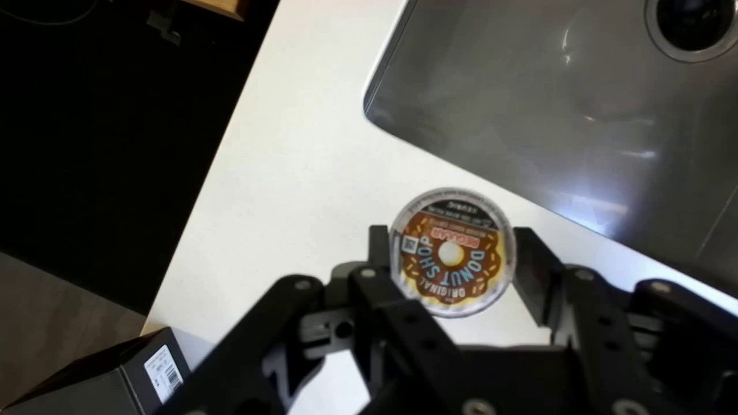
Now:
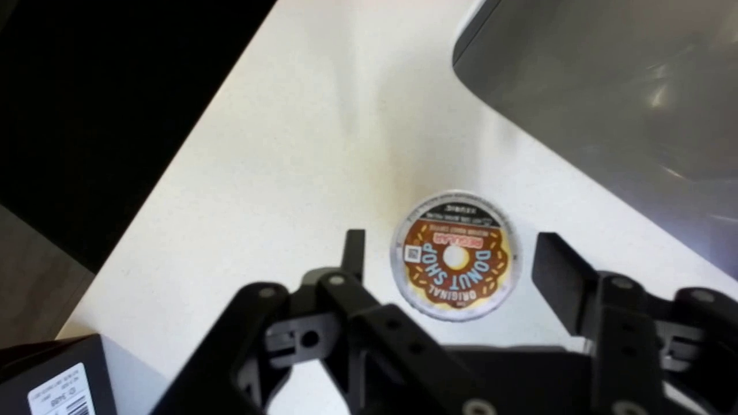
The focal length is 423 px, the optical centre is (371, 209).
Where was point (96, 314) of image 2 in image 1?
[164, 313]
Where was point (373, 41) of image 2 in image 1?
[313, 104]
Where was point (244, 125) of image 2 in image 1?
[238, 173]
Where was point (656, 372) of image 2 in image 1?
on the gripper
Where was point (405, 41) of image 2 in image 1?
[333, 101]
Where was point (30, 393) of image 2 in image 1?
[145, 364]
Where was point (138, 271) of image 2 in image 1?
[187, 280]
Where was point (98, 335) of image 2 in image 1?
[169, 327]
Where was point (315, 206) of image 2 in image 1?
[295, 217]
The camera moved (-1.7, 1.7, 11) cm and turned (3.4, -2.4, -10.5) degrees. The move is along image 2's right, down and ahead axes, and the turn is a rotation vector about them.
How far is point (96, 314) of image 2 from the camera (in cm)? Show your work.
Same point in image 1: (164, 313)
Lens distortion: small
Without the rotation = (164, 313) rotated by (-3.4, 2.4, 10.5) degrees = (165, 300)
Parallax in x = 165 − 96 = 69 px
Pixels from centre = 165 − 371 = -206 px
Depth = (focal length × move right − pixels from centre × move ahead) ÷ parallax = (423 × (-1.7) − (-206) × 11) ÷ 69 = (-719.1 − (-2266)) ÷ 69 = 1546.9 ÷ 69 = 22.4 cm
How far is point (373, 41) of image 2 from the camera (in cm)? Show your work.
Same point in image 1: (313, 104)
Lens distortion: small
Without the rotation = (313, 104) rotated by (-3.4, 2.4, 10.5) degrees = (349, 124)
Parallax in y = 124 − 41 = 83 px
Pixels from centre = 124 − 209 = -85 px
Depth = (focal length × move down − pixels from centre × move ahead) ÷ parallax = (423 × 1.7 − (-85) × 11) ÷ 83 = (719.1 − (-935)) ÷ 83 = 1654.1 ÷ 83 = 19.9 cm
